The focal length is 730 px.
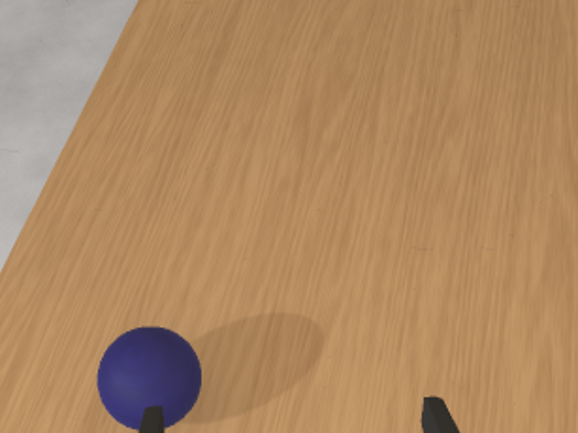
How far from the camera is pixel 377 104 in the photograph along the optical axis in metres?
0.38

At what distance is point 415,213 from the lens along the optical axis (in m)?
0.34

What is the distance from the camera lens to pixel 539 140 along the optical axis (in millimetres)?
355

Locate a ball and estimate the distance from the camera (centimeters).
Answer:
[149,375], 26.4 centimeters

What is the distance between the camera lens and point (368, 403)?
11.32 inches

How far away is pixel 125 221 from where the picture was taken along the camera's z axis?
359 mm
